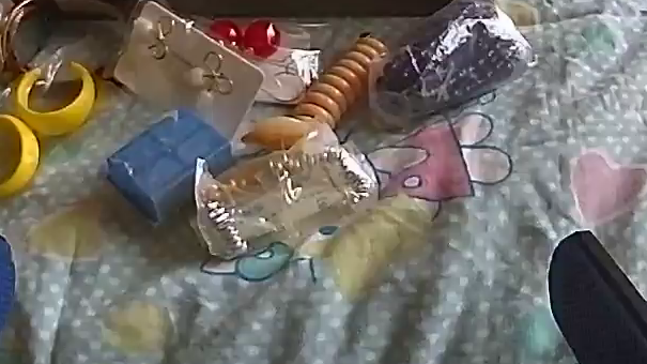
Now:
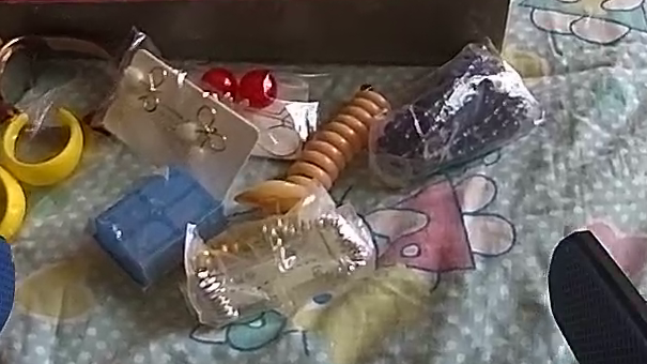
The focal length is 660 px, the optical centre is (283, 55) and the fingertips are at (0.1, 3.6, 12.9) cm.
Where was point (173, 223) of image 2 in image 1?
[183, 159]
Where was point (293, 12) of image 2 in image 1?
out of view
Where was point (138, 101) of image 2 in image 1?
[148, 50]
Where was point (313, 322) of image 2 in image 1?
[320, 251]
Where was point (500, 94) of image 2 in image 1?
[493, 37]
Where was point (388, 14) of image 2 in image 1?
out of view
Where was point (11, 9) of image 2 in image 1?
out of view
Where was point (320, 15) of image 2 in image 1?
out of view
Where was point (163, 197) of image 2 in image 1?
[173, 136]
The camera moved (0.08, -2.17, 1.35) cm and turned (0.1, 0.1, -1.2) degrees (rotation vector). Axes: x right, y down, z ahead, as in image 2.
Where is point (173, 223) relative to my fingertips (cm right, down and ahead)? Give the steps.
In image 1: (183, 159)
Lens distortion: small
Corrected for the turn = (183, 159) rotated by (-0.1, -0.1, 1.2) degrees = (180, 158)
Shift in y = 158 - 223 = -65 px
Pixels from centre = 158 - 55 = 103 px
Depth = (focal length * move down - pixels from centre * move ahead) / shift = (660 * (-2.17) - 103 * 1.35) / (-65) = (-1432.2 - 139.05) / (-65) = -1571.25 / (-65) = 24.2 cm
Right of the camera ~ -4.1 cm
Down from the camera ~ 6.4 cm
Offset = (right, down, depth) - fingertips = (-4.1, 6.4, 24.2) - (0.1, 3.6, 12.9) = (-4.2, 2.8, 11.3) cm
Between the fingers? no
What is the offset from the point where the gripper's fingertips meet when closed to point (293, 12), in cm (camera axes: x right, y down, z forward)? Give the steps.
In image 1: out of view, so can't triangulate
Depth by eye ~ 28.6 cm
Right of the camera = (x - centre x) * depth / focal length = (293 - 283) * 28.6 / 660 = 0.4 cm
Down from the camera = (y - centre y) * depth / focal length = (12 - 55) * 28.6 / 660 = -1.9 cm
Offset = (right, down, depth) - fingertips = (0.4, -1.9, 28.6) - (0.1, 3.6, 12.9) = (0.3, -5.5, 15.7) cm
Between the fingers? no
